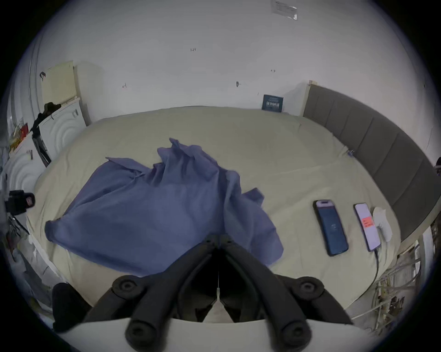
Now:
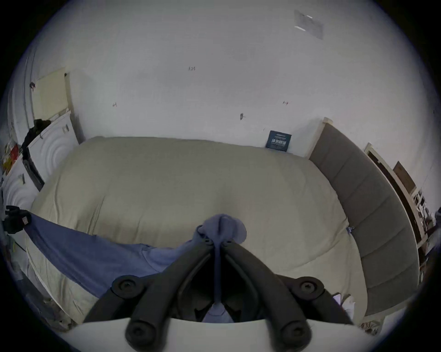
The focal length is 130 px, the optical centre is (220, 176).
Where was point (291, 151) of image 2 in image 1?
[286, 111]
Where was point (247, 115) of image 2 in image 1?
[241, 82]
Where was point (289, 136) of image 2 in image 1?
[281, 98]
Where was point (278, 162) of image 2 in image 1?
[274, 115]
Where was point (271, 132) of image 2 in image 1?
[265, 96]
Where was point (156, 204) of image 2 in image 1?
[170, 135]
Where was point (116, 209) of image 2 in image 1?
[131, 143]
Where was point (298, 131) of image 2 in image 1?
[288, 94]
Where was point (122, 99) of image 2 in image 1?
[132, 79]
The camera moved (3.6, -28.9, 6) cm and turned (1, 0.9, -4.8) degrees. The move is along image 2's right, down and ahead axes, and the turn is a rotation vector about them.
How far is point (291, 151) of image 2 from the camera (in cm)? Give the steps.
In image 1: (286, 111)
Lens distortion: too large to triangulate
Estimated depth: about 92.0 cm
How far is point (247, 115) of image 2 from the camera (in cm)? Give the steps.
In image 1: (241, 82)
Lens distortion: too large to triangulate
Estimated depth: about 77.2 cm
